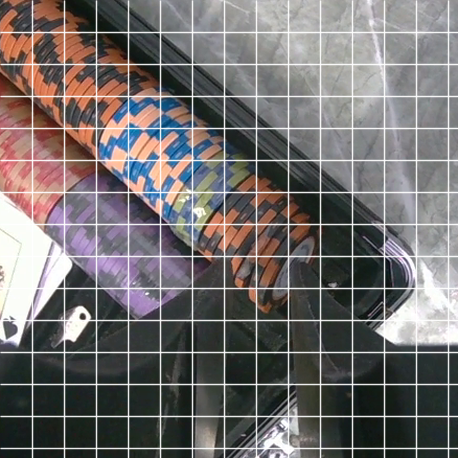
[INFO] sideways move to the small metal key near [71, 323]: Left 10.2 cm.
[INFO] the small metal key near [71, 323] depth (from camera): 23.7 cm.
